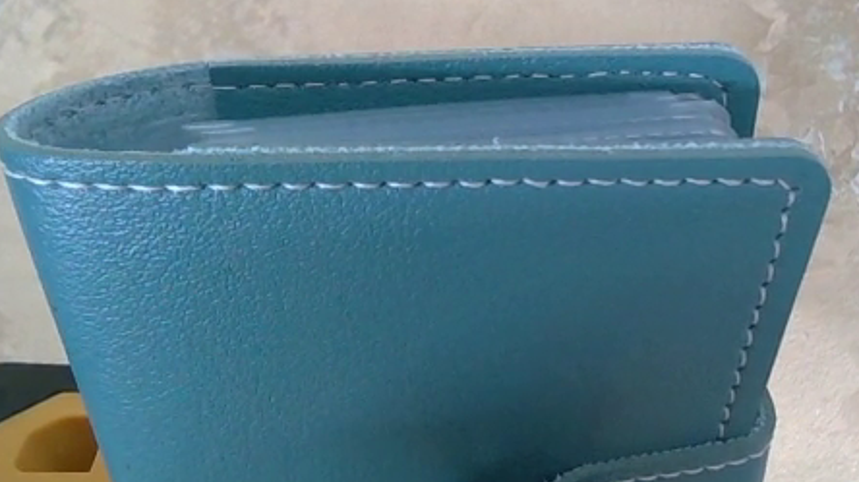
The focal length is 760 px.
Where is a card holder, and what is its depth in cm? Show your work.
Location: (325, 341)
Edges: (58, 325), (792, 298)
Span in the image = √((792 - 58)² + (325 - 298)²) = 734 px
Physical span ≈ 7.1 cm
Distance = focal length · physical span / span in the image = 760 · 7.1 / 734 = 7.4 cm
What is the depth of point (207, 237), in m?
0.066
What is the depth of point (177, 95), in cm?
7.7
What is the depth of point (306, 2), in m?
0.364
